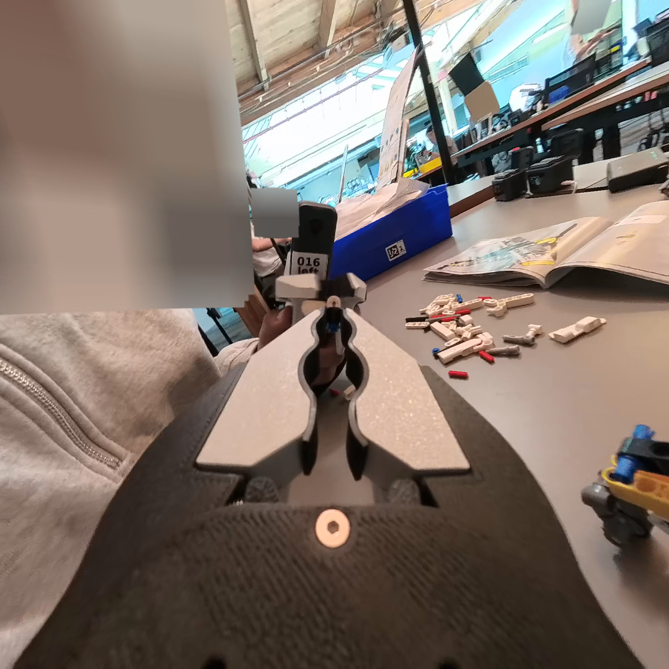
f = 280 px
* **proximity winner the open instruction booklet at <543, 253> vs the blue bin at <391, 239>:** The open instruction booklet
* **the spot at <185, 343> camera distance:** 277 millimeters
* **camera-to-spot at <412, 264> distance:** 555 millimeters
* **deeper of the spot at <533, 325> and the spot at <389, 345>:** The spot at <533, 325>
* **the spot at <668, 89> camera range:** 1260 millimeters
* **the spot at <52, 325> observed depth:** 191 millimeters
